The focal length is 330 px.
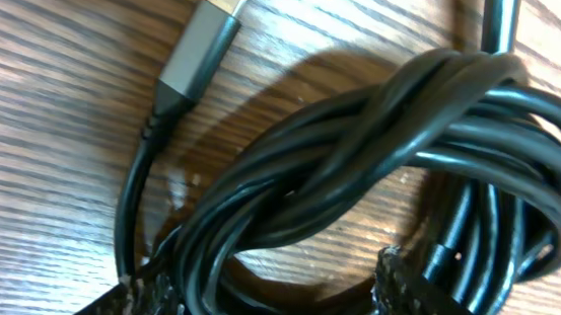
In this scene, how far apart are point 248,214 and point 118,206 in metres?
0.037

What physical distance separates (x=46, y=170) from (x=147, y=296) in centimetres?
4.2

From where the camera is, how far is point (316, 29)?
0.083 meters

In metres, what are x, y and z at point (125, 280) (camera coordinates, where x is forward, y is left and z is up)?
(0.072, 0.034, -0.027)

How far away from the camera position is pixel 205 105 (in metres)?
0.084

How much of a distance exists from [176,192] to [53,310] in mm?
53

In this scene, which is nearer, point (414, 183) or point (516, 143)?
point (516, 143)

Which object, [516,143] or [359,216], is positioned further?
[359,216]

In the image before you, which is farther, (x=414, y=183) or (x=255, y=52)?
(x=414, y=183)

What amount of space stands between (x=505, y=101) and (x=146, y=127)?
0.277ft

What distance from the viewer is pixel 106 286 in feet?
0.324

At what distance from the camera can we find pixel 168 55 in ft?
0.255

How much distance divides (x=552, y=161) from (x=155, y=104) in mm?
94

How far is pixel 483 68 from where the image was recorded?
65mm

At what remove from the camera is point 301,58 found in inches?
3.33

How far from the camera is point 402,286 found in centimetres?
7.6

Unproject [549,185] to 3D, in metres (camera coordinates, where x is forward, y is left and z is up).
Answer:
(0.080, -0.066, -0.007)

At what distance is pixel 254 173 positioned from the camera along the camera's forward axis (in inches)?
3.02

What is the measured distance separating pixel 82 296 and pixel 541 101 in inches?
5.20

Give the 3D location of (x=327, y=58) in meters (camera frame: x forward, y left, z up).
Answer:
(0.086, -0.012, 0.026)

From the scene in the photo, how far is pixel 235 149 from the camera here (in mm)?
91
